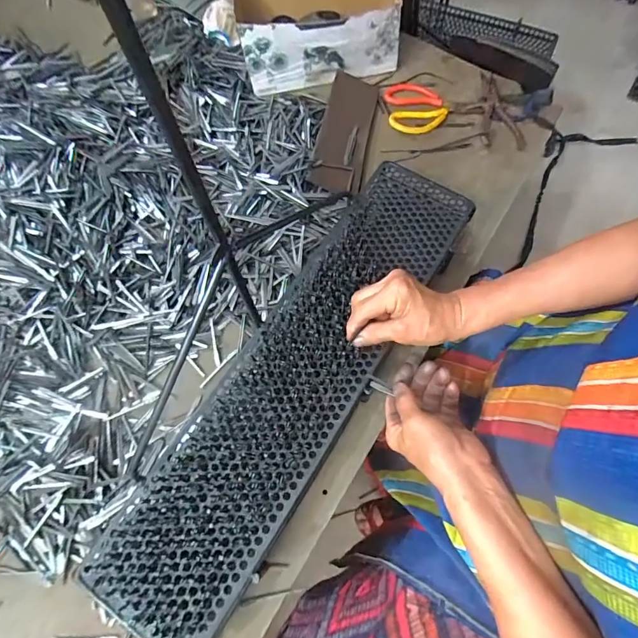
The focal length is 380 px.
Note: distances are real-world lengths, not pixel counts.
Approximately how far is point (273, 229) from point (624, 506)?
506 mm

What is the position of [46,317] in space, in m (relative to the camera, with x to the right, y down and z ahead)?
(-0.373, -0.001, 0.542)

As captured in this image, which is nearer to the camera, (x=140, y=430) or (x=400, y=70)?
(x=140, y=430)

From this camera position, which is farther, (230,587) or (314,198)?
(314,198)

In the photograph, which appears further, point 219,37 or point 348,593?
point 219,37

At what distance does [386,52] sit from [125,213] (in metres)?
0.530

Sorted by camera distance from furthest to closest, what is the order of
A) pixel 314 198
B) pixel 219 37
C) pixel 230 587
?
pixel 219 37 > pixel 314 198 > pixel 230 587

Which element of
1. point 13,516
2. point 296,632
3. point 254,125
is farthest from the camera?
point 254,125

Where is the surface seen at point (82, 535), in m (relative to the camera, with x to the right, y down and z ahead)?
(-0.260, 0.239, 0.427)

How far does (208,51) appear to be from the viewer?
76.6cm

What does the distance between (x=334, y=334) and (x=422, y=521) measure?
0.238 metres

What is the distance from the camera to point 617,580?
20.6 cm

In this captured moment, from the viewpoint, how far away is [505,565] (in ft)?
0.939

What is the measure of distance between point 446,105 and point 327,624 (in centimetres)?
78.4

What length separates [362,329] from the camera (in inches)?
15.65

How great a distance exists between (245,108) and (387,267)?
444 mm

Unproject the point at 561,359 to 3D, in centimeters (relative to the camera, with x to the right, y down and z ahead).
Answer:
(21.7, 3.6, 33.2)

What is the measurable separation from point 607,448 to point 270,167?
1.897 feet

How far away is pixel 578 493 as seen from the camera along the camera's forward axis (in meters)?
0.246

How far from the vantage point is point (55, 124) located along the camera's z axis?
2.271 ft

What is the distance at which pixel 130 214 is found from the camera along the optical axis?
61.7 centimetres

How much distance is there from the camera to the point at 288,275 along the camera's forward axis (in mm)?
556

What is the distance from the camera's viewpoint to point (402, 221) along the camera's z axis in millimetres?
514
